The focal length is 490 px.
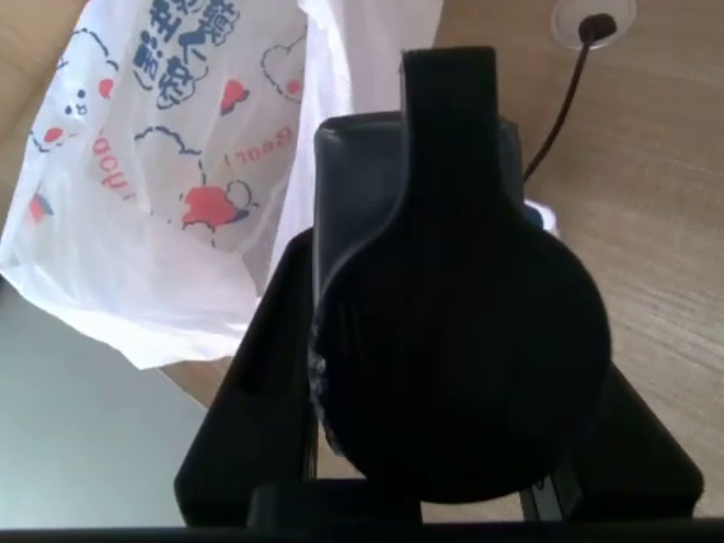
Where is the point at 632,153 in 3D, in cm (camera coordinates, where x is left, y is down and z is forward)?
(-17.7, -7.7, 32.2)

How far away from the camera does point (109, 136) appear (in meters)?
0.306

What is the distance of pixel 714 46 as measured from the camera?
1.072 ft

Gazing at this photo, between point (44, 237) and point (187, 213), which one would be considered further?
point (187, 213)

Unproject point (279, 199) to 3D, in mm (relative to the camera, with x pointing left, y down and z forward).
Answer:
(68, -59, 404)

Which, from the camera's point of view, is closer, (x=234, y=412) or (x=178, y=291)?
(x=234, y=412)

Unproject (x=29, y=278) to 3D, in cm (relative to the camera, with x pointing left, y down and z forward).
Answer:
(18.9, 0.4, 27.5)

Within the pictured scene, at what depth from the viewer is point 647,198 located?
30.8 centimetres

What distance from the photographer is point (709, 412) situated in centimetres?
25.9

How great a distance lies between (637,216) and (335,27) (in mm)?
213

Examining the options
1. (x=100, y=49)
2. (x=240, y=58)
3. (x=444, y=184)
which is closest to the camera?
(x=444, y=184)

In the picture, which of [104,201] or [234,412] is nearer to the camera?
[234,412]

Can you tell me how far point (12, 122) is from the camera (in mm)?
607

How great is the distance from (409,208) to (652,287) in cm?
28.1

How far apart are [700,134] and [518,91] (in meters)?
0.123

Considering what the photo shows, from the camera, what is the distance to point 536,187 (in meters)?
0.338

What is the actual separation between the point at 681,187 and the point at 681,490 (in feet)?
0.957

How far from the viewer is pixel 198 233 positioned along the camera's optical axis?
15.10 inches

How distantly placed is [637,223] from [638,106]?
0.286ft

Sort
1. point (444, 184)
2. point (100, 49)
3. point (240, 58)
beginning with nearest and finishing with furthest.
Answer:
1. point (444, 184)
2. point (100, 49)
3. point (240, 58)

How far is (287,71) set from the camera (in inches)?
16.24

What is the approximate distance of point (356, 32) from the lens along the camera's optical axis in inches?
10.29
